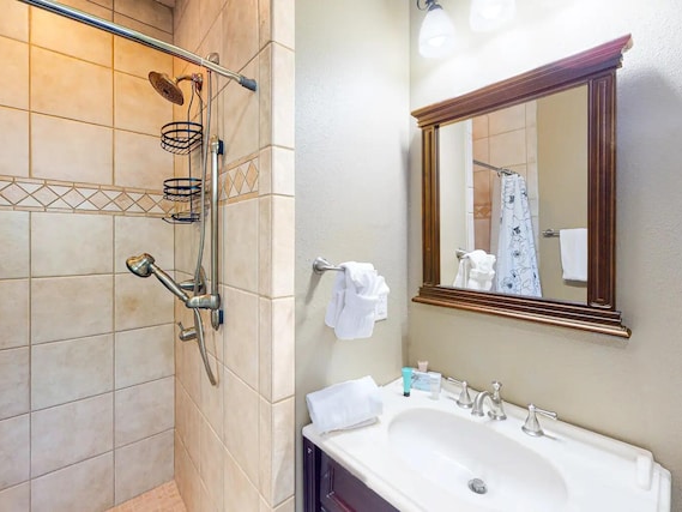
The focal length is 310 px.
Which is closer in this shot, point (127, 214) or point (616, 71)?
point (616, 71)

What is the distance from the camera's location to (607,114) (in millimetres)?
848

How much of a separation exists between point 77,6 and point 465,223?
202cm

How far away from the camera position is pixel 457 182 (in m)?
1.21

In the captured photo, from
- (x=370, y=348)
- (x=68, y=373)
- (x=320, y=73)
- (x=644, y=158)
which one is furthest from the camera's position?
(x=68, y=373)

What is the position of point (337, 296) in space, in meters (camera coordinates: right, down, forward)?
(-0.01, 0.13, 0.95)

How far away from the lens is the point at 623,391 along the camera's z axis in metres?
0.85

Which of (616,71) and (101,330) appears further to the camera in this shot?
(101,330)

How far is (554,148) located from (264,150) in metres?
0.87

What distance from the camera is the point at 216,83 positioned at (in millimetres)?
1165

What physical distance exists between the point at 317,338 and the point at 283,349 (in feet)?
0.44

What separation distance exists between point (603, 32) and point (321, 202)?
2.88 ft

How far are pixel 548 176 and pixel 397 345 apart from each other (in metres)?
0.78

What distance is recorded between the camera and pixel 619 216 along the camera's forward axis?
846mm

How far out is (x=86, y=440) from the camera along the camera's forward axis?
143cm

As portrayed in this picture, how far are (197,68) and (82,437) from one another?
1.82 m

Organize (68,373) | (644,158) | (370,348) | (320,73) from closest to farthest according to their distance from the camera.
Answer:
1. (644,158)
2. (320,73)
3. (370,348)
4. (68,373)

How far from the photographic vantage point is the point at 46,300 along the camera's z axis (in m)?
1.30

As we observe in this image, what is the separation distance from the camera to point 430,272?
48.5 inches

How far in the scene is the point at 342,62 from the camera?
104 centimetres

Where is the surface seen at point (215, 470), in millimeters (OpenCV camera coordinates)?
(-500, 847, 1194)

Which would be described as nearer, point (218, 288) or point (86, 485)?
point (218, 288)

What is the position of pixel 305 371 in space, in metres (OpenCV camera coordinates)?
(-0.11, 0.35, 0.95)
